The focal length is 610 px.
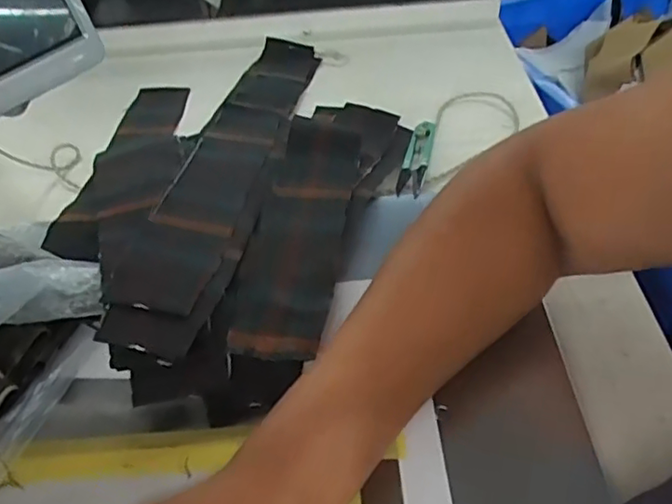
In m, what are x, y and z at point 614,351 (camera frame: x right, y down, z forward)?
(0.171, 0.061, 0.375)

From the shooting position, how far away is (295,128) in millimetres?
501

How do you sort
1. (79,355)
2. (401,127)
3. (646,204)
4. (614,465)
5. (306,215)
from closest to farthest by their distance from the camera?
(646,204) < (614,465) < (79,355) < (306,215) < (401,127)

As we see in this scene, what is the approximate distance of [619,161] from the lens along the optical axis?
0.979ft

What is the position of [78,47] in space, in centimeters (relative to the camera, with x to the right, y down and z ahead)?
(-20.7, -16.4, 49.1)

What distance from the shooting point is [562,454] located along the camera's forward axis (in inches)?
14.69

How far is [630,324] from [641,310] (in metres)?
0.016

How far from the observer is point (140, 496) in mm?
317

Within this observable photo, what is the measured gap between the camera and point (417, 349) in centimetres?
29.7

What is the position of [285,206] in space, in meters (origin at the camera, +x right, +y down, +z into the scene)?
(-0.036, -0.032, 0.439)

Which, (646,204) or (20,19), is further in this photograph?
(20,19)

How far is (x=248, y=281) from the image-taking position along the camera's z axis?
390mm

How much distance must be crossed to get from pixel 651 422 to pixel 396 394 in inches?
6.20

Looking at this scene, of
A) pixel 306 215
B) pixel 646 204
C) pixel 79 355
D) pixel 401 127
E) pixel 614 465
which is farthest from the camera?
pixel 401 127

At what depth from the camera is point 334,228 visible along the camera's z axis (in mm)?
432

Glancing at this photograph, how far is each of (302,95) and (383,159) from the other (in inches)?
6.08

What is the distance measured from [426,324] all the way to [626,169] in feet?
0.401

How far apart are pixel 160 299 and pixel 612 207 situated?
248 mm

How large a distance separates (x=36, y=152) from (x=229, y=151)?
185 millimetres

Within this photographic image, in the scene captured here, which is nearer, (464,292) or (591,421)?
(464,292)

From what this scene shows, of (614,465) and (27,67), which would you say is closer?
(614,465)

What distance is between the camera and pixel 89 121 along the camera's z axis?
23.71 inches

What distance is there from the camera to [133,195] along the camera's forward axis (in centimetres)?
46.3
